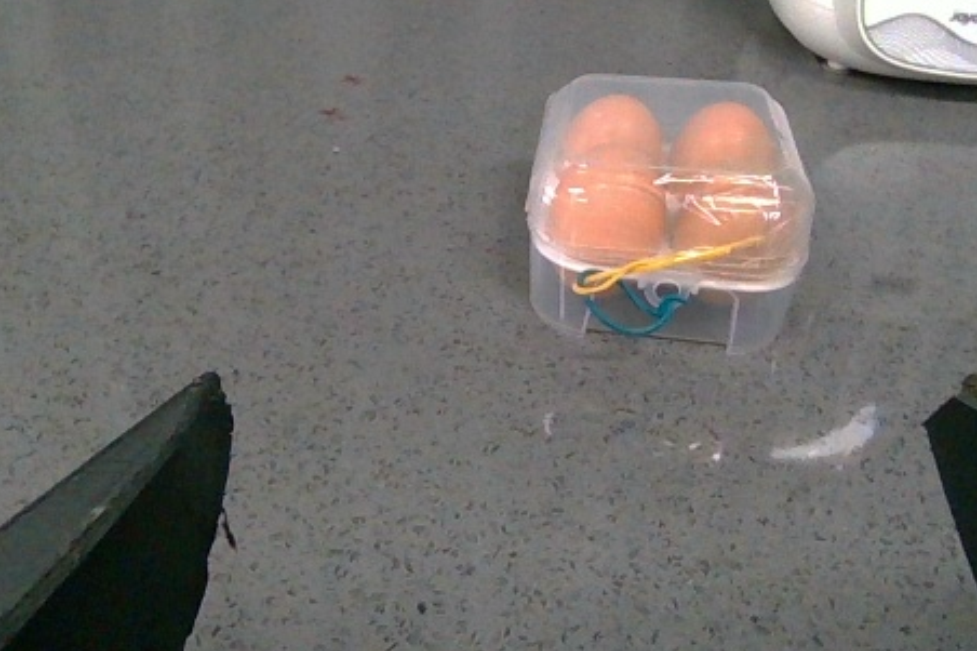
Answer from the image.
Is the top egg at (614, 124) inside 10 centimetres of the manipulator's finger tips?
Answer:
no
how far is the box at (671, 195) off the gripper centerline, left or right in centimetres? Round it. Spell it out.
Answer:
right five centimetres
Suppose you drive the end effector forward by 8 centimetres. Would you still come up short of the box?
Answer:
yes
